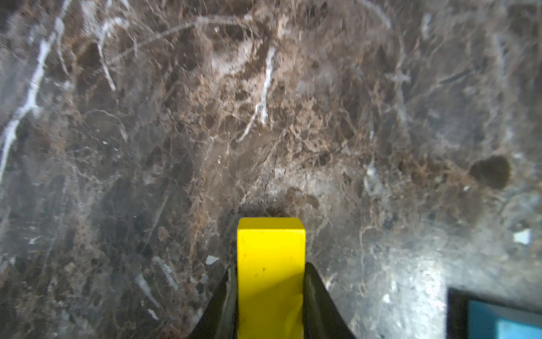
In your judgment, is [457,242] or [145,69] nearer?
[457,242]

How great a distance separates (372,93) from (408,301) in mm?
104

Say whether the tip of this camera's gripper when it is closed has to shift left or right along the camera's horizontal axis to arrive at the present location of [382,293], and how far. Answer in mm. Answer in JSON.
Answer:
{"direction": "right", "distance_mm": 59}

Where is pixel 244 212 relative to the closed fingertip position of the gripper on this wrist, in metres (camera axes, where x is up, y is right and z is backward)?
(0.023, -0.013, -0.019)

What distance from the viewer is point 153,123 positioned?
13.2 centimetres

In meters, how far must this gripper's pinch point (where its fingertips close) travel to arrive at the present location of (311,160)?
0.061

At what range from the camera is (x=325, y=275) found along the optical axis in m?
0.103

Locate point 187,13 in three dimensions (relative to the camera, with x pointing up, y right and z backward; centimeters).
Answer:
(10.2, -5.7, -13.7)

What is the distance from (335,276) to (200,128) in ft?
0.376

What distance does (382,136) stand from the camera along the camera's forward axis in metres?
0.105

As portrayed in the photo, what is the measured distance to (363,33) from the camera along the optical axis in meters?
0.113

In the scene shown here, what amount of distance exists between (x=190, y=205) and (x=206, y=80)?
78 mm

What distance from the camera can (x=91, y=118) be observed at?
0.143 metres

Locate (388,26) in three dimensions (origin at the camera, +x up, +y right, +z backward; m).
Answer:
(0.076, 0.072, -0.111)

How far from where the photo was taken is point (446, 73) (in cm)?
10.3

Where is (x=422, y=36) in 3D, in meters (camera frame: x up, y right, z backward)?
(0.068, 0.088, -0.107)

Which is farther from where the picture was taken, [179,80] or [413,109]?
[179,80]

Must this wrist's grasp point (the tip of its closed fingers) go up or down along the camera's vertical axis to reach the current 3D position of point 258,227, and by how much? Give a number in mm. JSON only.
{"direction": "up", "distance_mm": 25}

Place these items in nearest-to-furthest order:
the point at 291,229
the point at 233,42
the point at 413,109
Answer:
the point at 291,229, the point at 413,109, the point at 233,42

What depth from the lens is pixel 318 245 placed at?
0.105m

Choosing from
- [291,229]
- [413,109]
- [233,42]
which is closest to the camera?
[291,229]

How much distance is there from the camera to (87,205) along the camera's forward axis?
0.443ft

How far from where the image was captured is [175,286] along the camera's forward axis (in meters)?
0.117

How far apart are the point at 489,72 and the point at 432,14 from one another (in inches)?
1.64

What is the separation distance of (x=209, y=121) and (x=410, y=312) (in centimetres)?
14.8

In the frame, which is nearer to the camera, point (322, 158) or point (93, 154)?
point (322, 158)

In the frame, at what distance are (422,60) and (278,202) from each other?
0.361 feet
